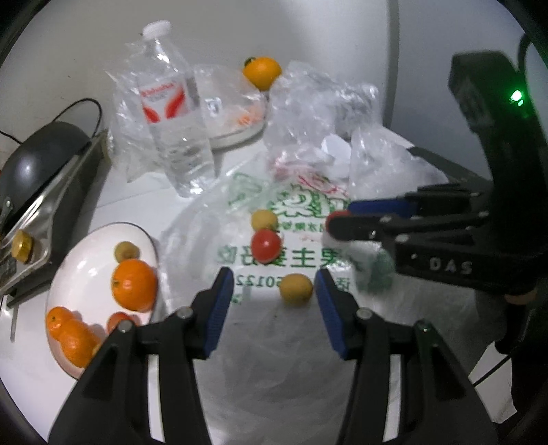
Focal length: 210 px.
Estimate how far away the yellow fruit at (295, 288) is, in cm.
15.4
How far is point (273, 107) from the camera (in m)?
0.220
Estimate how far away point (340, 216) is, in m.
0.143
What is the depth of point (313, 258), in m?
0.186
